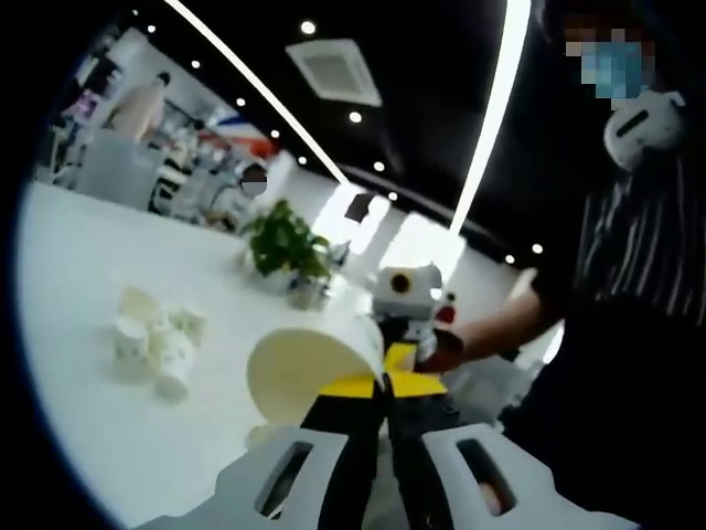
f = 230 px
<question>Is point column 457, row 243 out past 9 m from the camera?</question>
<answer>No</answer>
